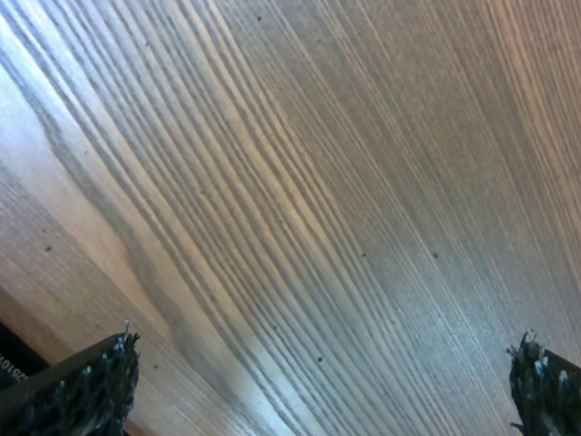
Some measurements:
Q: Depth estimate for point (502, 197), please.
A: The depth is 23.4 centimeters.
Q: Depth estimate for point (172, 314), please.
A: The depth is 27.5 centimeters.
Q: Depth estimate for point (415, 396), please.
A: The depth is 29.7 centimeters.
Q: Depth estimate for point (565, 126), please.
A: The depth is 21.6 centimeters.
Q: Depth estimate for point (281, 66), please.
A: The depth is 21.3 centimeters.
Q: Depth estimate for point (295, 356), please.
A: The depth is 28.6 centimeters.
